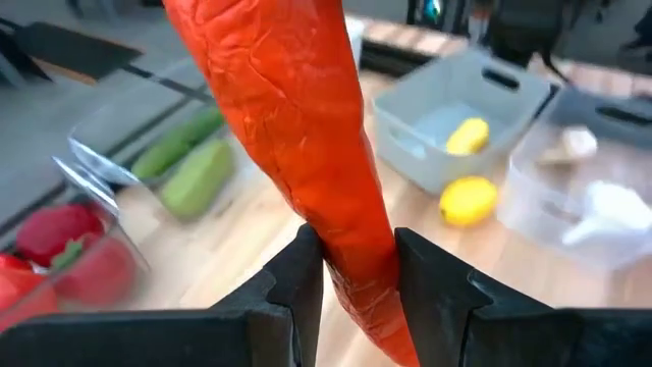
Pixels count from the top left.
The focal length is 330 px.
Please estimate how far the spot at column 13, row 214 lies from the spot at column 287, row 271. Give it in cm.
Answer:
213.7
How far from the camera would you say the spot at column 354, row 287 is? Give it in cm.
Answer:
10.1
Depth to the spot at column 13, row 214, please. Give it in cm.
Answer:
157.7
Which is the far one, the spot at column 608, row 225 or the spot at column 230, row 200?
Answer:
spot at column 230, row 200
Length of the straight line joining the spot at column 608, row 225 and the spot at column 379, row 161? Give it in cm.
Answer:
24.7
